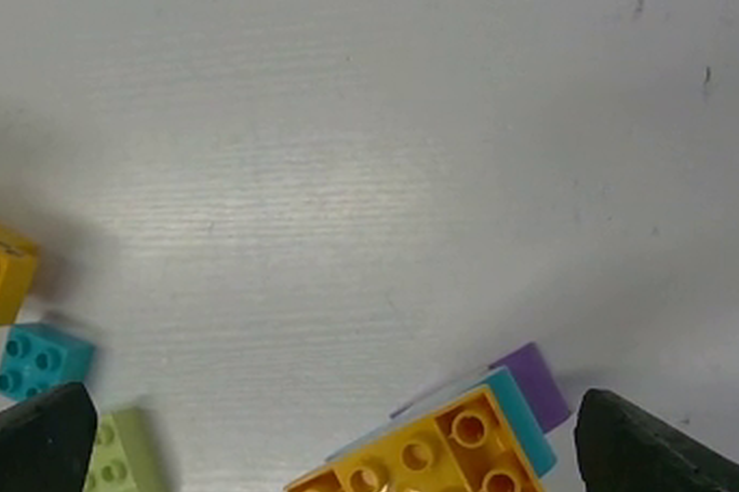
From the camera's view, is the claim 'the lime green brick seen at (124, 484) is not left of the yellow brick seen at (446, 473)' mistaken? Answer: yes
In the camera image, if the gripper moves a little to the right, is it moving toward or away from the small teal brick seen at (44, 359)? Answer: away from
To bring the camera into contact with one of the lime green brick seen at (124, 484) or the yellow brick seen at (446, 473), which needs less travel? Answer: the yellow brick
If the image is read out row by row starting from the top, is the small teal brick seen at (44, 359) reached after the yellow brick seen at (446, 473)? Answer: no
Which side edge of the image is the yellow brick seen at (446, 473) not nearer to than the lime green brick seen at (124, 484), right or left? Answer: left
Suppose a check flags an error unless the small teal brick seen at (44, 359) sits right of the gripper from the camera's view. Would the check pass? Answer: no
